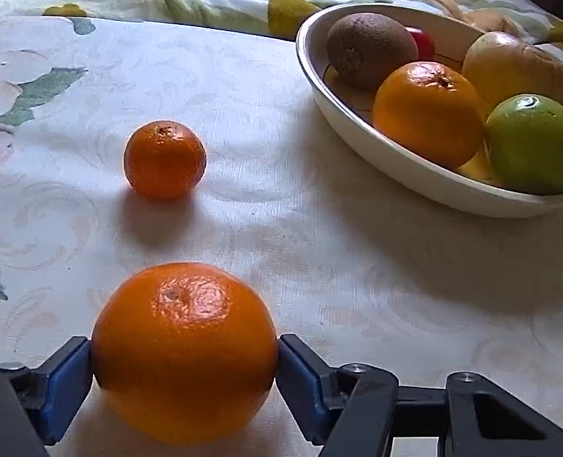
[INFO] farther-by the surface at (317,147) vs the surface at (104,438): 11.6 centimetres
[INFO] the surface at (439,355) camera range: 19.1 centimetres
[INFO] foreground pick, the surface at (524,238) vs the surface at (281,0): the surface at (524,238)
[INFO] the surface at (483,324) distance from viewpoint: 20.4 centimetres
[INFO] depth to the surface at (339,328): 19.2 centimetres
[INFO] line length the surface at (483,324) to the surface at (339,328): 6.7 centimetres
